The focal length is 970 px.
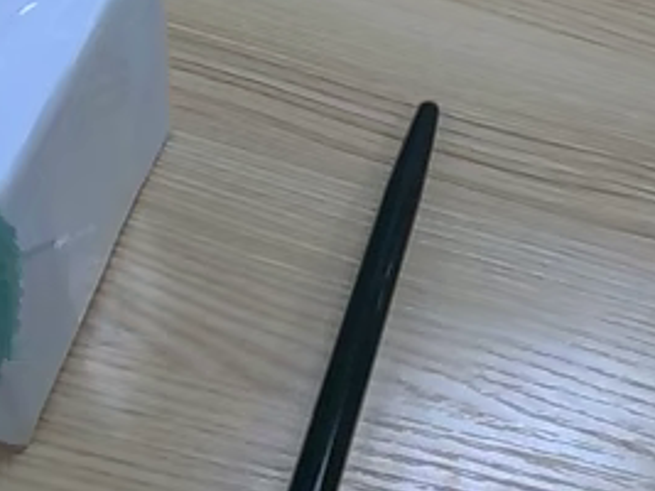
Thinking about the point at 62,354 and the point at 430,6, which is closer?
the point at 62,354

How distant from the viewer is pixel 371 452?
0.253 m

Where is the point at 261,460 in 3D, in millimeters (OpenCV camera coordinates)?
(-16, 54, 250)

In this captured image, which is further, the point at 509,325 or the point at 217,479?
the point at 509,325

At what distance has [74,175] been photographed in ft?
0.764

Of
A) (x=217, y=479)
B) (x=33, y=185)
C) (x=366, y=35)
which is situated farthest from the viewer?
(x=366, y=35)

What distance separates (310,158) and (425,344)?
7.2cm

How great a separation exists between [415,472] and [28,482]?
93 mm

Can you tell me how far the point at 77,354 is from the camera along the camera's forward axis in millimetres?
263

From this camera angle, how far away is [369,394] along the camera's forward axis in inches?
10.33

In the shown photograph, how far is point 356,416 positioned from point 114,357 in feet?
0.214

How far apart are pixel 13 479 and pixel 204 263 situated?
7.4cm

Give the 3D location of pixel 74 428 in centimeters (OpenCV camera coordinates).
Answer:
(-6.1, 4.5, 25.2)

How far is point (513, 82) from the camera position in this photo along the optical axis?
33.1 centimetres

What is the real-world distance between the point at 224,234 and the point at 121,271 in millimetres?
30

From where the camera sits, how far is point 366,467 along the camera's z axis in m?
0.251

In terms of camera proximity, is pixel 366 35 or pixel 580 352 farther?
pixel 366 35

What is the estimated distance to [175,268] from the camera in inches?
10.99

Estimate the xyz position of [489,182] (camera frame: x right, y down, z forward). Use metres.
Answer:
(0.052, -0.020, 0.305)

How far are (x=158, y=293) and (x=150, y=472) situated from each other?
51 millimetres

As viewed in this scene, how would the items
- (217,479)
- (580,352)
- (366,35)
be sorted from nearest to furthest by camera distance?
(217,479), (580,352), (366,35)

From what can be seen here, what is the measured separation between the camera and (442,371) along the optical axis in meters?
0.268

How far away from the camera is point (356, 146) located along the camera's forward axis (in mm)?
309
